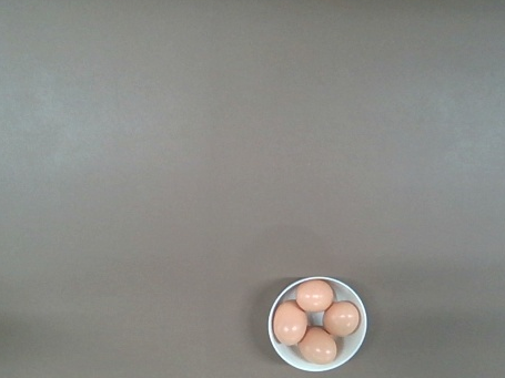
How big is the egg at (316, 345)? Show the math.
Actual size ~ 4.3 cm
Edges: (303, 337), (334, 356)
Size in pixels = sqrt((334 - 303)**2 + (356 - 337)**2) = 36 px
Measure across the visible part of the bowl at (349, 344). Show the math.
Actual size ~ 12.1 cm
Edges: (268, 324), (366, 324)
Size in pixels = 366 - 268 = 98 px
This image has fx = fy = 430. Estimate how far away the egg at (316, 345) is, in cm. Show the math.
Depth = focal length * actual size / size in pixels = 430 * 4.3 / 36 = 51.4 cm
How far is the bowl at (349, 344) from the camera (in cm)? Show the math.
Depth = focal length * actual size / size in pixels = 430 * 12.1 / 98 = 53.1 cm
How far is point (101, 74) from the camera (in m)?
0.52
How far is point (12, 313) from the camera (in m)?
0.56
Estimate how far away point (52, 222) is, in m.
0.54
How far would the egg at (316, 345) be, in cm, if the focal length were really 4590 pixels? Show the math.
Depth = focal length * actual size / size in pixels = 4590 * 4.3 / 36 = 548.2 cm
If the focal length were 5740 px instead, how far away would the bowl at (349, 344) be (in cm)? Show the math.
Depth = focal length * actual size / size in pixels = 5740 * 12.1 / 98 = 708.7 cm
